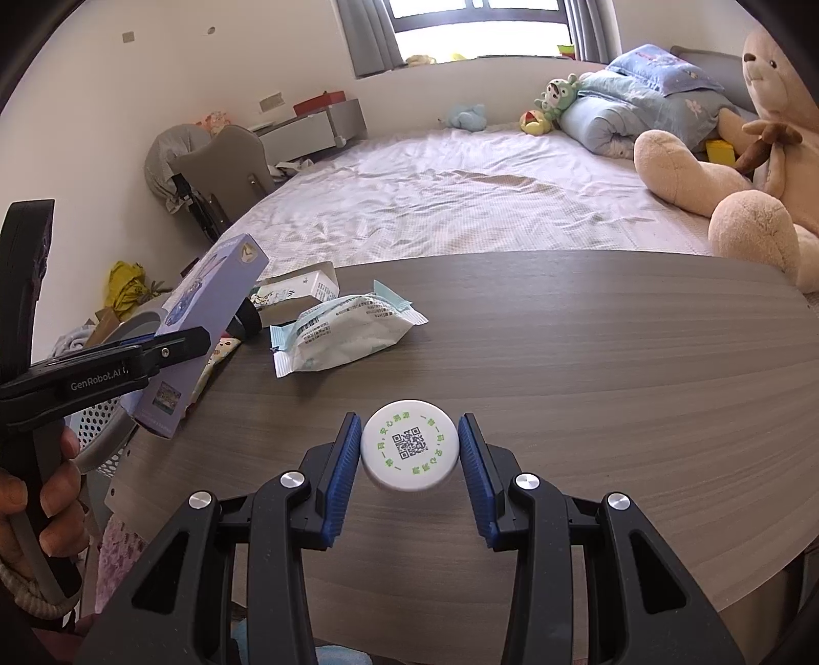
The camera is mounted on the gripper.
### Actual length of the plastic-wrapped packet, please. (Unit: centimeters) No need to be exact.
About 11 centimetres.

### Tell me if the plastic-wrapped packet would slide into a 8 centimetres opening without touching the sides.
Yes.

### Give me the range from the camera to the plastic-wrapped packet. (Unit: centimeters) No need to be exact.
About 21 centimetres.

